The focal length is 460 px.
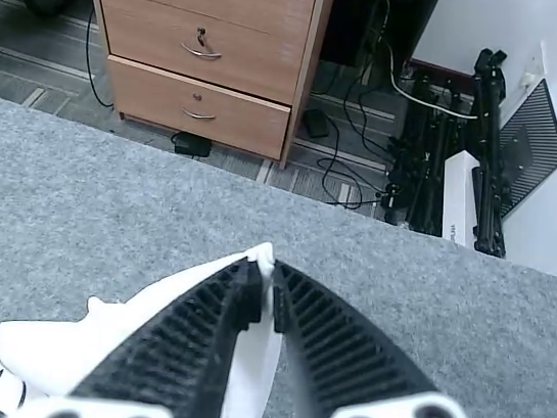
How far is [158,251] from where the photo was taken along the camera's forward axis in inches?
13.36

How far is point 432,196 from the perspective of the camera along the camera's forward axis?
1026mm

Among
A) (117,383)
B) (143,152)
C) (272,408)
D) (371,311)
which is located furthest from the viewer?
(143,152)

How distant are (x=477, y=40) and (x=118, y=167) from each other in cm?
116.5

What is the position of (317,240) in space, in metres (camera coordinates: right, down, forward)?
(0.030, 0.024, 0.356)

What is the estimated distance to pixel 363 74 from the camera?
53.59 inches

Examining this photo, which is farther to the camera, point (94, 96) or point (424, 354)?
point (94, 96)

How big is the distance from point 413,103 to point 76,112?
89.1 cm

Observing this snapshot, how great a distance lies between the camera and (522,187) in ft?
3.02

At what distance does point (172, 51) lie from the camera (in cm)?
95.6

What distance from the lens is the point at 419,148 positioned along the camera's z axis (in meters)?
1.14

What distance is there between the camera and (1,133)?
380 mm

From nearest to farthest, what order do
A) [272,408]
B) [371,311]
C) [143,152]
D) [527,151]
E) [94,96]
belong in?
1. [272,408]
2. [371,311]
3. [143,152]
4. [527,151]
5. [94,96]

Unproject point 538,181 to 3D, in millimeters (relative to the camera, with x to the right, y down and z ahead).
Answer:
(493, -53, 874)

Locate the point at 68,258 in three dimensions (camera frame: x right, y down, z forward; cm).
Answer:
(-14.6, 3.4, 33.1)

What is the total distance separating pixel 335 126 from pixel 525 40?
0.51 metres

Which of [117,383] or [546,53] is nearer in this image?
[117,383]

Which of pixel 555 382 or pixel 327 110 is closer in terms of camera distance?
pixel 555 382

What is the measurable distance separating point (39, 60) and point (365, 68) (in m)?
0.91

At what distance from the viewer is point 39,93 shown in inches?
47.56

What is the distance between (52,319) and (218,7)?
0.70 m

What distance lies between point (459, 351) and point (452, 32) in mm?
1131

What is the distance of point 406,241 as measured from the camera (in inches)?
14.30
